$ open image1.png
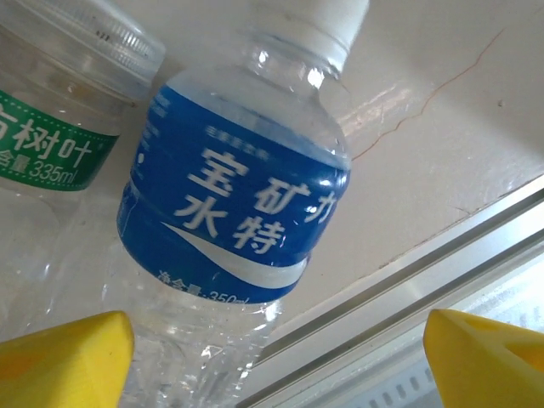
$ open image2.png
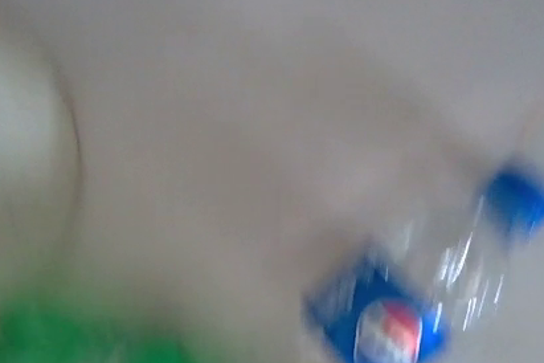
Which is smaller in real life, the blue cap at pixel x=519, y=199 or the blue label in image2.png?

blue cap

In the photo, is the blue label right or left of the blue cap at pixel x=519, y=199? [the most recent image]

left

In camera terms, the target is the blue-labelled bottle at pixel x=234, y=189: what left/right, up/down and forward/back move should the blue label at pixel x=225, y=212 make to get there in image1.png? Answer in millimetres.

2 right / 5 up / 1 back

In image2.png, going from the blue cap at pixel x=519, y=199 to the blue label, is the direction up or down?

down

